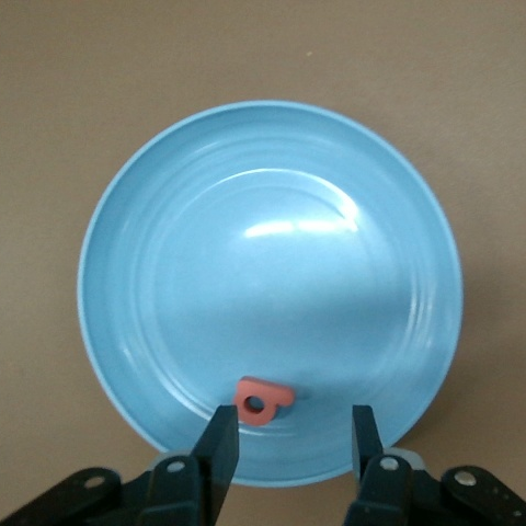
**Question:** With depth held fixed, what translation aligns the gripper with the blue plate at (266, 243)? Measure in cm.
**Answer:** left by 1.9 centimeters and up by 6.9 centimeters

**Question:** How much farther forward along the tool axis is the blue plate at (266, 243) than the fingertips? Measure in cm.
**Answer:** 7.5 centimeters

